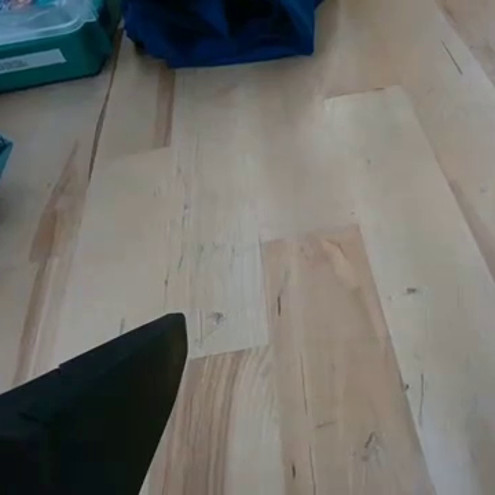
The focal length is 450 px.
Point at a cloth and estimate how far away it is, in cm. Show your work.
Location: (190, 32)
Endpoints: (127, 33), (314, 33)
Size in the image = 314 - 127 = 187 px
Real size ≈ 12.1 cm
Distance from the camera = focal length · real size / size in the image = 450 · 12.1 / 187 = 29.1 cm
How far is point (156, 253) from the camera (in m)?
0.199
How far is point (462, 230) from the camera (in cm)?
18.4
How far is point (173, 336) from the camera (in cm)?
9.8
